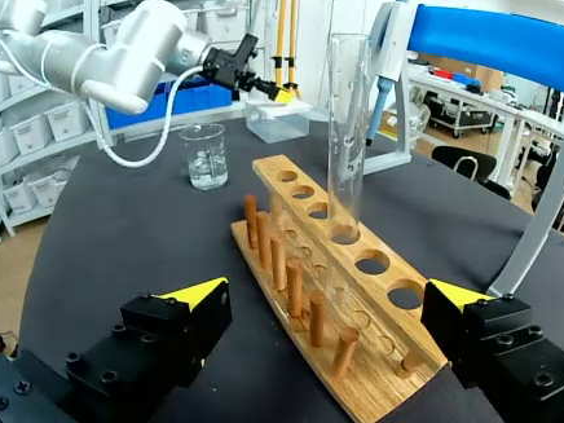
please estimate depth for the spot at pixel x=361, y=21 2225 millimeters
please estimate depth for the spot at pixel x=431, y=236 289 millimeters
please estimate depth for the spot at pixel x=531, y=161 2278 millimeters
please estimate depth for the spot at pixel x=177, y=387 169 millimeters
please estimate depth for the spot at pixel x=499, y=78 2333 millimeters
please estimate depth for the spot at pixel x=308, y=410 154 millimeters
